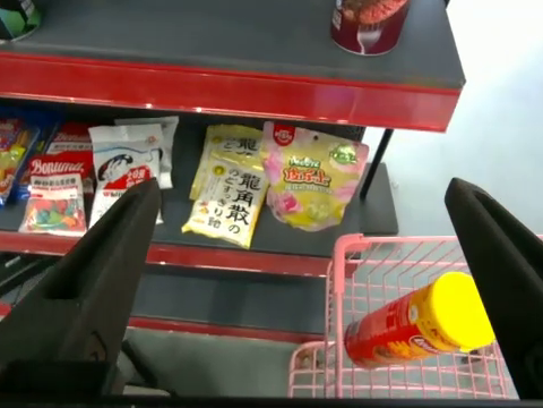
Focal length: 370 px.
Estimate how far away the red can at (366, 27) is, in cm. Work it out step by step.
Real size ≈ 6.1 cm
Endpoints: (330, 27), (402, 27)
Size in the image = 402 - 330 = 72 px
Distance from the camera = focal length * real size / size in the image = 370 * 6.1 / 72 = 31.3 cm
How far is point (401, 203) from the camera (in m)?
1.43
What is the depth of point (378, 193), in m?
1.37
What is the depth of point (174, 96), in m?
0.34
